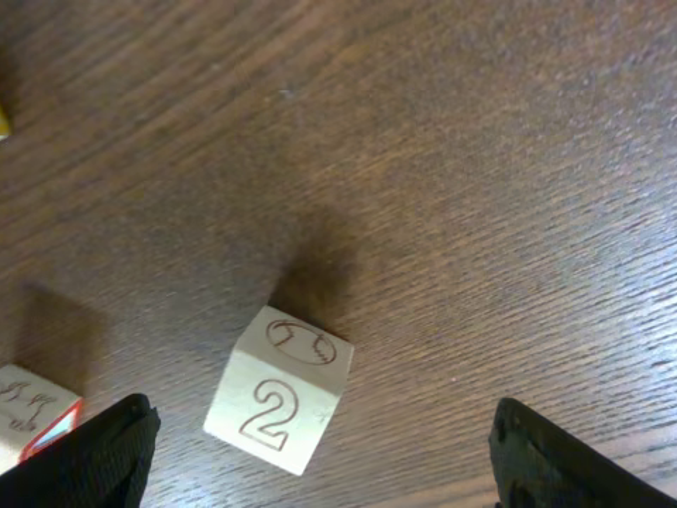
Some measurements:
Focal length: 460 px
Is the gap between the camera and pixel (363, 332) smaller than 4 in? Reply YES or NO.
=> NO
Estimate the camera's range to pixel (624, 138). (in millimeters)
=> 119 mm
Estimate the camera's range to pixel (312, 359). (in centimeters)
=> 12.5 cm
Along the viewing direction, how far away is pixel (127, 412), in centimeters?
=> 8.2 cm
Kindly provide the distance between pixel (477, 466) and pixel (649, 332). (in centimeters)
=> 6.6 cm
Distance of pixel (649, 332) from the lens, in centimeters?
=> 13.1 cm
